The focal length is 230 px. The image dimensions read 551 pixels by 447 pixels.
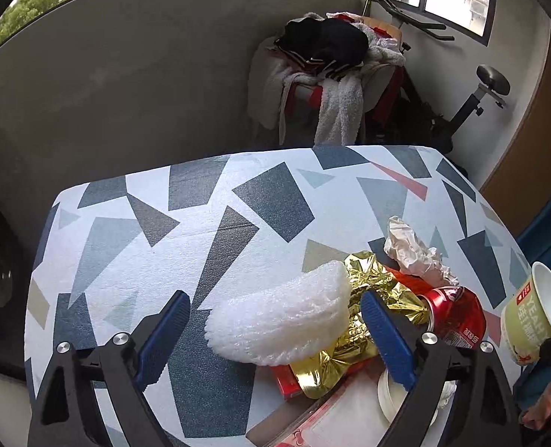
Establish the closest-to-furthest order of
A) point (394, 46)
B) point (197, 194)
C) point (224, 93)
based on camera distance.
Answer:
point (197, 194) → point (394, 46) → point (224, 93)

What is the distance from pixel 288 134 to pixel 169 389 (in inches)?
42.20

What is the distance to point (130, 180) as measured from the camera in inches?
14.06

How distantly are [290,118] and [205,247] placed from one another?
0.86 m

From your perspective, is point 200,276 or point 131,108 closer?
point 200,276

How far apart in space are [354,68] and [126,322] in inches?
37.82

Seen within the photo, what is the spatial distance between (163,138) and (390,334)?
1.09 meters

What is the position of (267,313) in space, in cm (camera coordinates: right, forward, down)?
(-0.6, 15.9, 6.5)

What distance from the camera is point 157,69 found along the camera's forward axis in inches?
26.05

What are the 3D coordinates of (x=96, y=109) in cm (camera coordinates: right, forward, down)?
(-67.1, 59.2, -43.4)

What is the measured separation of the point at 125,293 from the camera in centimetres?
23.3

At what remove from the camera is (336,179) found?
0.38 meters

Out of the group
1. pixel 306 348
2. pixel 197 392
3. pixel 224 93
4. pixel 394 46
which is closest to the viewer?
pixel 306 348

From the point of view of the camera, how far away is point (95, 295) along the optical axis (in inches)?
8.76

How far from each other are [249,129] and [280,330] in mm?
1227

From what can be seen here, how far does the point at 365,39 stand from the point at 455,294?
2.995ft

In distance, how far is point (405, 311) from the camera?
168 millimetres

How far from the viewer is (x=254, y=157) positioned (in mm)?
404

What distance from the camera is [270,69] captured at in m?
0.85

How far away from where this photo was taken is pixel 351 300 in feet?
0.64

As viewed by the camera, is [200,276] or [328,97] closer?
[200,276]

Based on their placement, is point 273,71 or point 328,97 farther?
point 273,71

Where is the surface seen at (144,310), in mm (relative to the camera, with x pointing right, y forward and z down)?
(-153, 224, 101)
